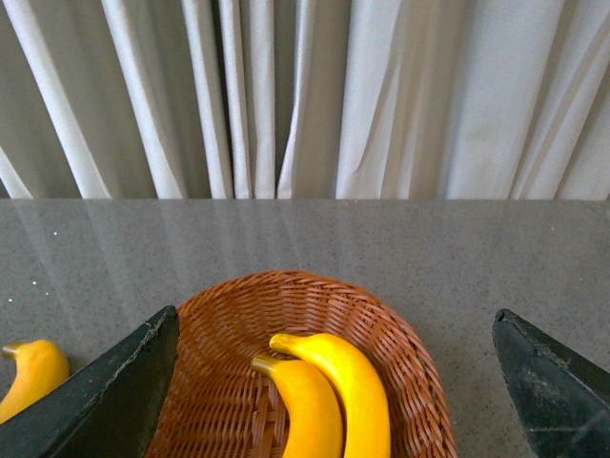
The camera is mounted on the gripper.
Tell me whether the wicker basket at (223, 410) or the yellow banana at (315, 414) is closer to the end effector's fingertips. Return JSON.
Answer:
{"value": "yellow banana"}
